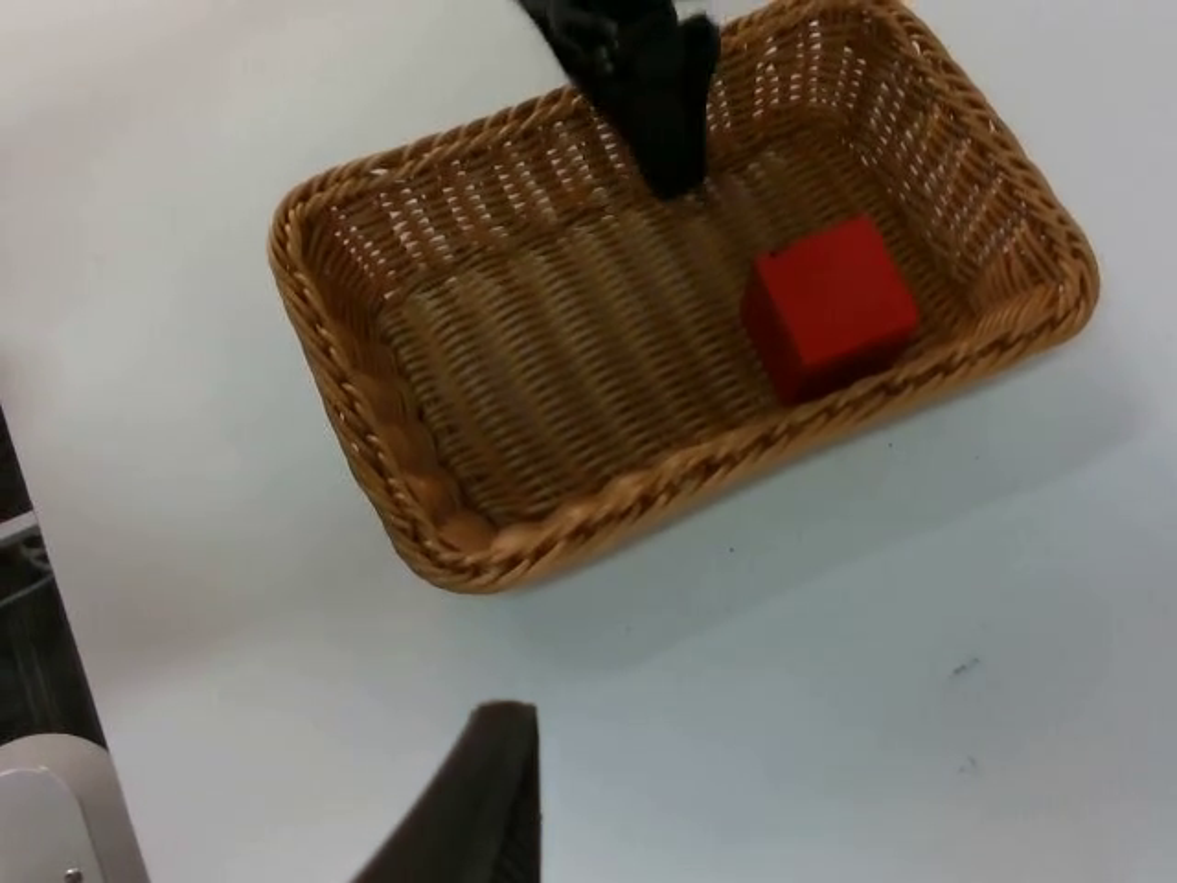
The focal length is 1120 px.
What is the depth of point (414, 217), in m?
0.483
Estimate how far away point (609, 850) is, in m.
0.416
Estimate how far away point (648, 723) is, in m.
0.434
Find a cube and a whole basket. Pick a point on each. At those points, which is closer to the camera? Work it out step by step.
Cube: at (830, 302), depth ≈ 43.4 cm
Whole basket: at (458, 368), depth ≈ 48.4 cm
Compare the depths: 43.4 < 48.4
Closer to the camera: cube
